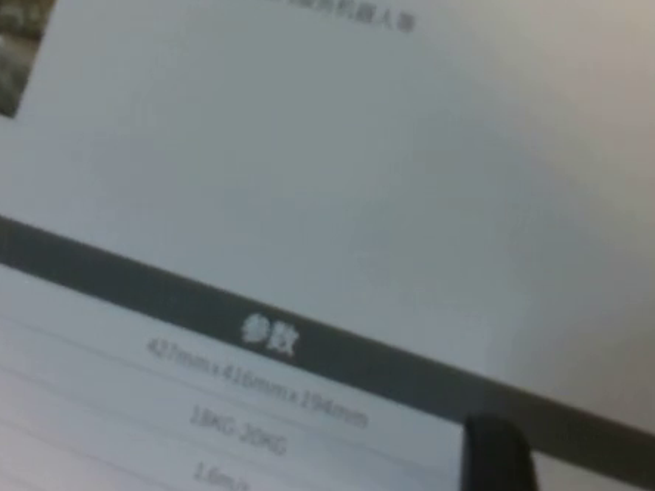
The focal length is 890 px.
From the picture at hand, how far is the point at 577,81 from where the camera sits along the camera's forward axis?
5.56 inches

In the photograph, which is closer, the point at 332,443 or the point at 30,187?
the point at 332,443

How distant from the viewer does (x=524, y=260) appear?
0.139m

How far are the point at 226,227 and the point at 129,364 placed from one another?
0.029m

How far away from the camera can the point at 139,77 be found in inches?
6.44

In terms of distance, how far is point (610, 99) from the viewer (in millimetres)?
140

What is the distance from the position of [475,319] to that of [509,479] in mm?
45

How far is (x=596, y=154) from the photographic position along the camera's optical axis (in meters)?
0.139

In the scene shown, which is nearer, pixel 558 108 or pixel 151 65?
pixel 558 108

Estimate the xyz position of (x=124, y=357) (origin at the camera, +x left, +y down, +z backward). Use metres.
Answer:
(0.035, 0.019, -0.155)

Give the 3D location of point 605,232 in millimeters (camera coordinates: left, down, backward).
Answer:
(-43, -2, -137)

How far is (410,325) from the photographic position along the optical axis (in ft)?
0.467

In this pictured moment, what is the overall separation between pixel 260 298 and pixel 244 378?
1.3 centimetres

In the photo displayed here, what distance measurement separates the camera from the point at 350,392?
0.144 m

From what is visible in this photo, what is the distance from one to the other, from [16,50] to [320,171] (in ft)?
0.222

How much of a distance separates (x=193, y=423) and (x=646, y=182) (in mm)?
82

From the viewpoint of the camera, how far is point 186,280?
0.505 feet

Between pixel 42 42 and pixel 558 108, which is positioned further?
pixel 42 42

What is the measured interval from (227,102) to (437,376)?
60mm

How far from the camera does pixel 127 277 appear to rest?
0.517 ft

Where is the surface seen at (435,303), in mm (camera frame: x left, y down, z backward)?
(-17, 9, -142)
